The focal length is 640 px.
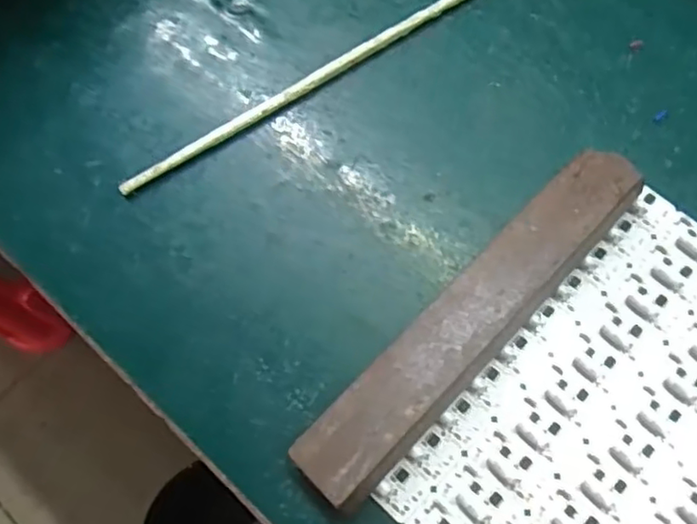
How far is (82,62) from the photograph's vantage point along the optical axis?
37.9 centimetres

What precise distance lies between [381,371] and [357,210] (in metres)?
0.090

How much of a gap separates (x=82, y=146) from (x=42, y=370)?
750mm

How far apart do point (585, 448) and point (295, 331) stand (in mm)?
141

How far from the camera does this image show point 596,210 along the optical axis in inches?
11.24

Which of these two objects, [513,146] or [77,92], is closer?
[513,146]

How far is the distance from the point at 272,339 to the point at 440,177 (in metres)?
0.115

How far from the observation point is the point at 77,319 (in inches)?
12.62

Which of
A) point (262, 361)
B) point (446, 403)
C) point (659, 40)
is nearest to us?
point (446, 403)

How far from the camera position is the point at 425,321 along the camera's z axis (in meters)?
0.285

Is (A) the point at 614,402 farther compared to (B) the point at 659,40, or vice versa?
(B) the point at 659,40

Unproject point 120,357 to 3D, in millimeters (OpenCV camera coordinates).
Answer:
(-106, 45, 313)

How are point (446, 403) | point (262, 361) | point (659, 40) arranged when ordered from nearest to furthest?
point (446, 403) → point (262, 361) → point (659, 40)

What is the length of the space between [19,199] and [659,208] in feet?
1.059

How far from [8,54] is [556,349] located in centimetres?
34.0

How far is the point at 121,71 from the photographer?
374mm

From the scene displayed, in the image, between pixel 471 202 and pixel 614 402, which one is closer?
pixel 614 402

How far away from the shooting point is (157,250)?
328 mm

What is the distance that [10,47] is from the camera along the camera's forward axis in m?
0.389

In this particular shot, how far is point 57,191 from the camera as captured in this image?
0.345 metres

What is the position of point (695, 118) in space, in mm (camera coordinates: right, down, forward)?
(183, -76, 324)

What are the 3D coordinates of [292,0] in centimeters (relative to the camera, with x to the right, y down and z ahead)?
(-3.2, -15.0, 37.9)

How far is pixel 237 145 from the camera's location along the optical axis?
34.5 centimetres
